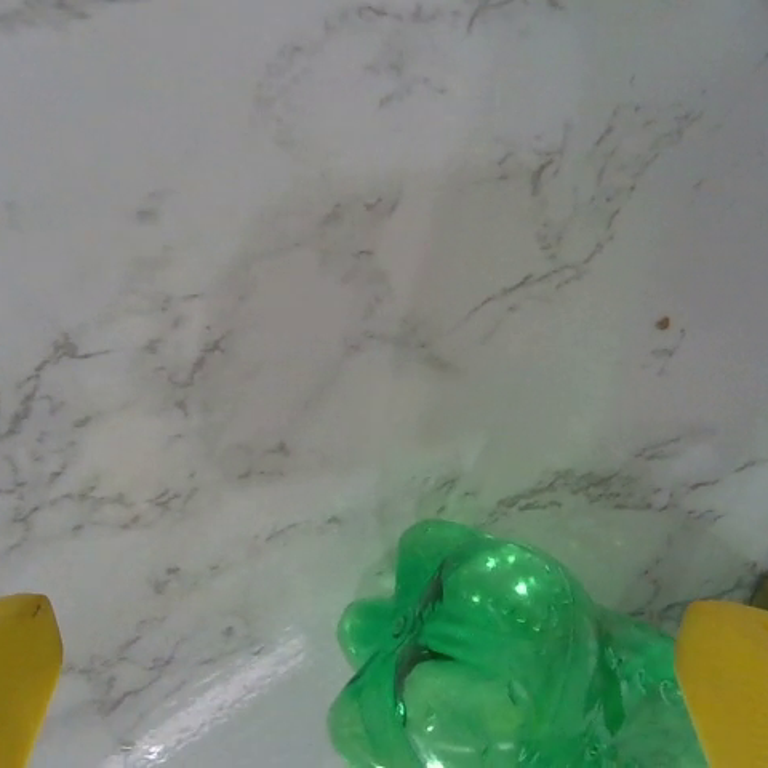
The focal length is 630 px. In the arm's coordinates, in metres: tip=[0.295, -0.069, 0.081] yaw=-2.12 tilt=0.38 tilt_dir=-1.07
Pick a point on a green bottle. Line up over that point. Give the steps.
Green bottle: pixel (495, 672)
Where the gripper would land: (319, 501)
Gap right in the image ≈ 0.029 m
Gap up in the image ≈ -0.023 m
Image right, in the arm's axes = (cos(yaw), sin(yaw)) = (cos(-2.12), sin(-2.12)) = (-0.522, -0.853)
Image up, in the arm's axes = (-sin(yaw), cos(yaw)) = (0.853, -0.522)
Move = gap right × image right + gap up × image up = 0.029 × (-0.522, -0.853) + (-0.023) × (0.853, -0.522) = (-0.035, -0.013) m
New position = tip + move = (0.295, -0.069) + (-0.035, -0.013) = (0.260, -0.082) m
Length of the move = √((-0.035)² + (-0.013)²) = 0.037 m
Lined up before moving (within 0.02 m)? 0.037 ≥ 0.02, so no
